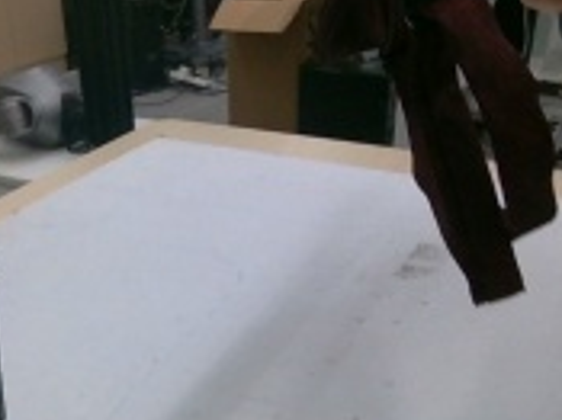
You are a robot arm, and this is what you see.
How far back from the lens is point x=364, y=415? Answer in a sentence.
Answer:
It's 31.3 cm away.
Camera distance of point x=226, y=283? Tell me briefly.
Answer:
41.9 cm or so.
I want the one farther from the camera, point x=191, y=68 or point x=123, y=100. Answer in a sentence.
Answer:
The farther one is point x=191, y=68.
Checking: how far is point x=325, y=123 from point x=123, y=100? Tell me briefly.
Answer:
Best guess: 89.8 cm.
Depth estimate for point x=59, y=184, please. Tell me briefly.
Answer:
Close to 59.7 cm.
